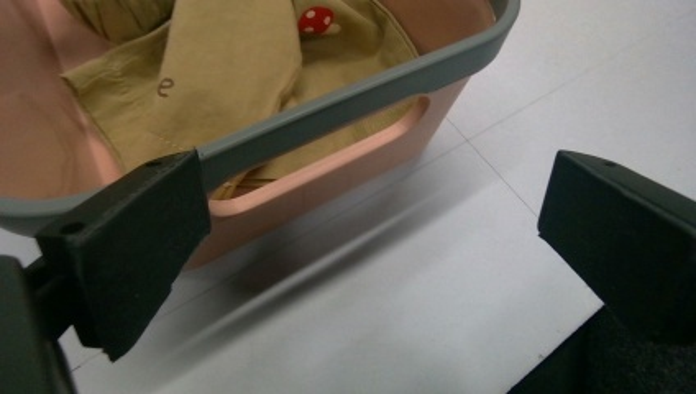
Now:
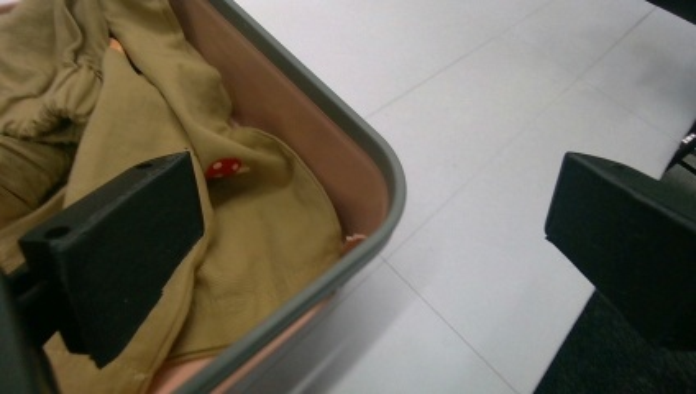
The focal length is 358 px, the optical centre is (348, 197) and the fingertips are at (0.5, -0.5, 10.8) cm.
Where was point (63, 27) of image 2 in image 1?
out of view
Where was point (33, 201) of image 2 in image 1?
[145, 26]
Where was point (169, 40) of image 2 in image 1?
out of view
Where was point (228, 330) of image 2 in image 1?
[305, 162]
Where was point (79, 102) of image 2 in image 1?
out of view
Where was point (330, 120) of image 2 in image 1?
out of view
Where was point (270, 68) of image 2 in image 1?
out of view
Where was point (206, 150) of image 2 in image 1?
out of view
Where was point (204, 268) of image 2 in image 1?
[289, 104]
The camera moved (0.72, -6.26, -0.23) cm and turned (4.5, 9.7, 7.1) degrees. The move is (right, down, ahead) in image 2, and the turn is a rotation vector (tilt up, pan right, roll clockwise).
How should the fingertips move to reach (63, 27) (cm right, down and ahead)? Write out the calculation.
Match in image 1: out of view, so can't triangulate
Depth ≈ 19.2 cm
Right of the camera ≈ -15.5 cm
Down from the camera ≈ -9.2 cm
Offset = (right, down, depth) - fingertips = (-15.5, -9.2, 19.2) - (0.5, -0.5, 10.8) = (-16.0, -8.7, 8.4) cm
Is that point where the fingertips would close? no
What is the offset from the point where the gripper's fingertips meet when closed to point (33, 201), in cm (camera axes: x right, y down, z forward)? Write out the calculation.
Match in image 1: (145, 26)
Lens distortion: small
With the camera's turn undone = (145, 26) rotated by (-4.5, -9.7, -7.1) degrees = (44, 73)
Shift in y = 73 - 201 = -128 px
Pixels from centre = 73 - 197 = -124 px
Depth = (focal length * move down - pixels from centre * move ahead) / shift = (358 * (-6.26) - (-124) * (-0.23)) / (-128) = (-2241.08 - 28.52) / (-128) = -2269.6 / (-128) = 17.7 cm
Right of the camera ≈ -15.8 cm
Down from the camera ≈ 0.2 cm
Offset = (right, down, depth) - fingertips = (-15.8, 0.2, 17.7) - (0.5, -0.5, 10.8) = (-16.3, 0.7, 6.9) cm
Is that point where the fingertips would close? no
